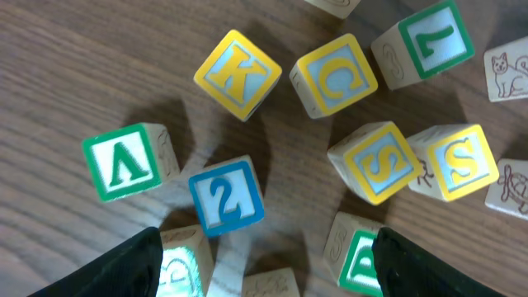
Query: Compute the distance between the fingertips and the wooden block seen at (130, 157). Reply in plain English.
Result: 72 mm in a straight line.
Query: What advance is still needed to bring the fingertips level with the cube seen at (426, 44)? Reply in plain English.
Result: Estimated 63 mm.
Query: Which way must you shift to be aligned with the cube seen at (426, 44): left or right? Reply in plain English.
Result: Hmm, right.
Query: Does the robot need to move its hand up or down, as its camera sees things, to point at the cube seen at (426, 44)? Reply in plain English.
Result: That's a move up.
